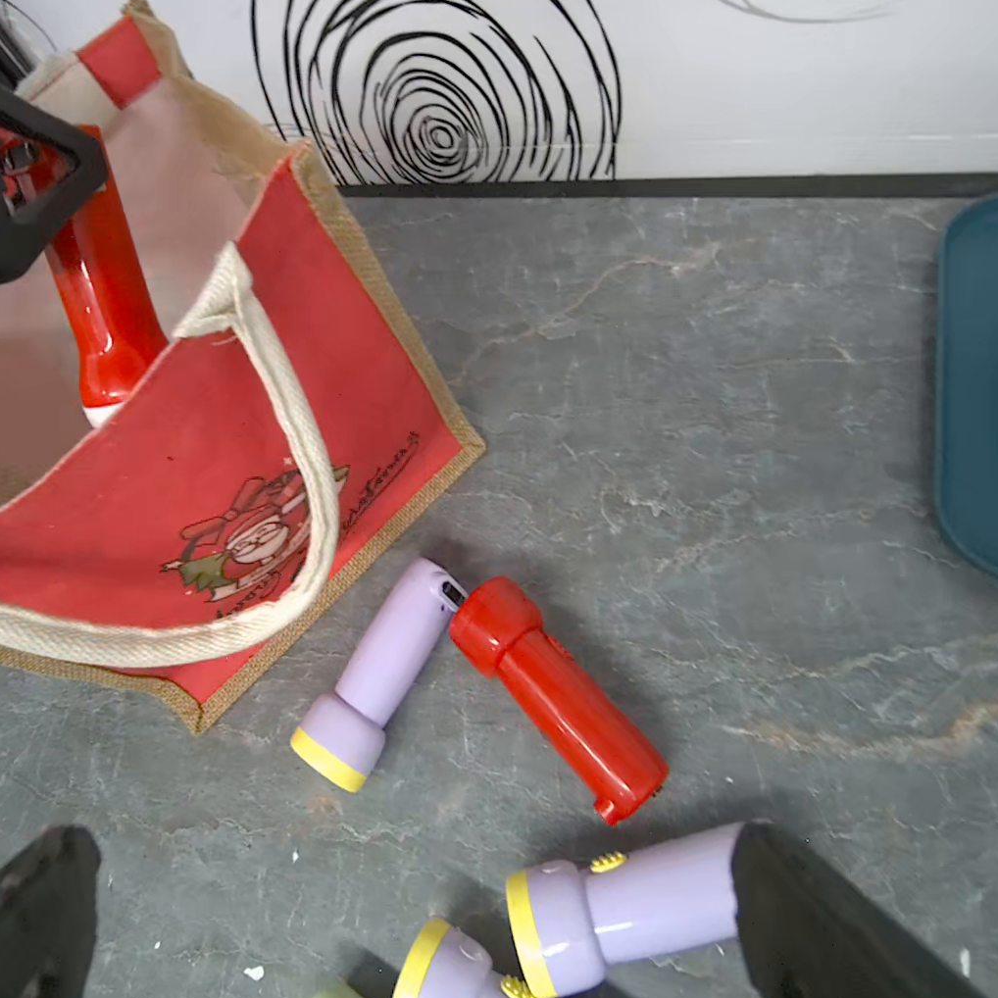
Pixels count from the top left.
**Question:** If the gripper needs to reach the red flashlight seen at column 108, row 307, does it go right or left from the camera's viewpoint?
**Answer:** left

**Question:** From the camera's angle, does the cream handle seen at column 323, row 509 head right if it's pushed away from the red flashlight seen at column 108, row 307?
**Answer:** yes

